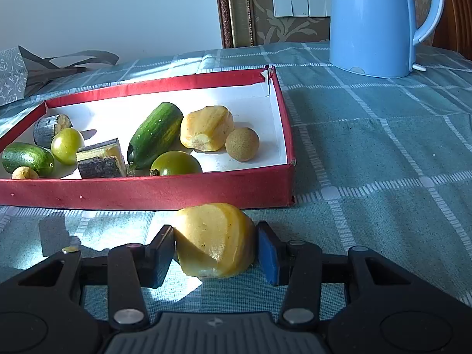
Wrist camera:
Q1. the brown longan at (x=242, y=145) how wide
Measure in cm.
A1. 2.7 cm.

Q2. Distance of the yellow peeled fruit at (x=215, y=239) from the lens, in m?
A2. 0.127 m.

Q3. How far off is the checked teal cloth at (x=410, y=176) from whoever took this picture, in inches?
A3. 7.7 in.

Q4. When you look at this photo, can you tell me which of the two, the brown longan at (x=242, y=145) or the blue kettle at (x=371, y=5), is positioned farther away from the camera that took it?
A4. The blue kettle.

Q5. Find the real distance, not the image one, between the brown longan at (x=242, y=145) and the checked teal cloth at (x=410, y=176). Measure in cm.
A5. 14.2 cm.

